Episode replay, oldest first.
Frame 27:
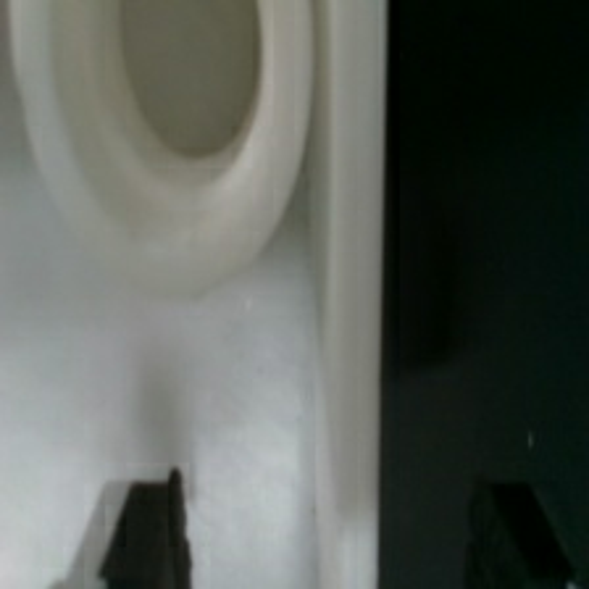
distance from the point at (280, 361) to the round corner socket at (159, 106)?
3.8 centimetres
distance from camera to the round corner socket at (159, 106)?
7.3 centimetres
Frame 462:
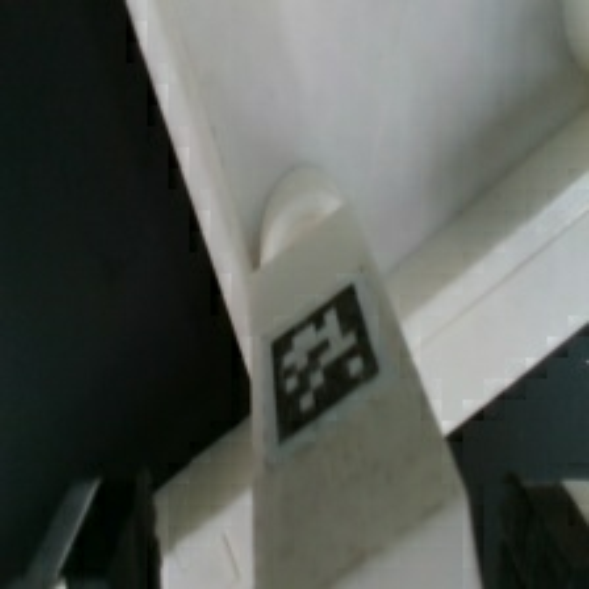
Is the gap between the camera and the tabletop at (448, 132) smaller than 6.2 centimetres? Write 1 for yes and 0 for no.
0
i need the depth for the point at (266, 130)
14.3 centimetres
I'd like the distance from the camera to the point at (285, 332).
9.1 centimetres
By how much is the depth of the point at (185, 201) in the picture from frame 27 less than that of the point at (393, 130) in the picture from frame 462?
8.4 centimetres
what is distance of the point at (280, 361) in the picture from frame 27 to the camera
9.0 centimetres
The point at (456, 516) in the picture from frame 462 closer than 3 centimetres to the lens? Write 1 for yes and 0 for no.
0
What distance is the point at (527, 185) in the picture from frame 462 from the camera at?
13.7 centimetres
